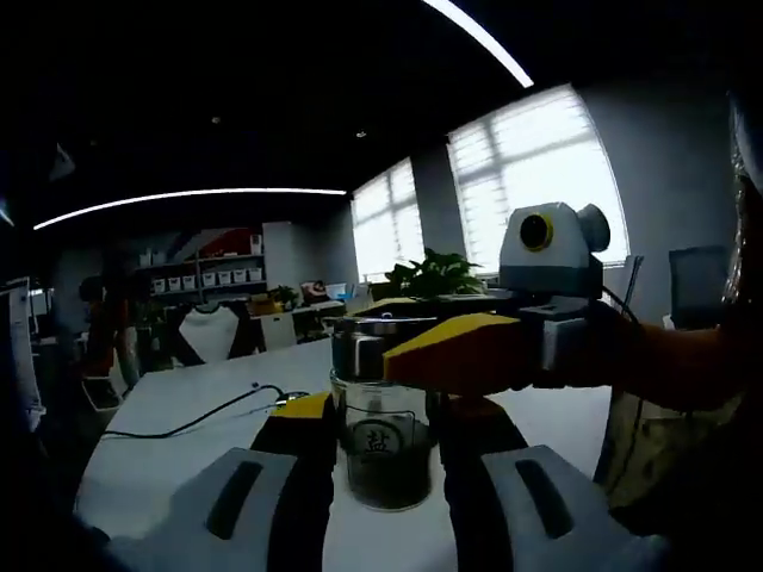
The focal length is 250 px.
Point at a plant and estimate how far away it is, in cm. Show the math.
Pixel: (444, 273)
Edges: (386, 276), (470, 268)
Apparent size = √((470 - 386)² + (276 - 268)²) = 84 px
True size ≈ 35.0 cm
Distance from the camera = focal length · true size / apparent size = 250 · 35.0 / 84 = 104.2 cm
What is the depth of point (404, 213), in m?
3.480
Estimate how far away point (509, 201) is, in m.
2.226
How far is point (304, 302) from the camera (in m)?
3.313
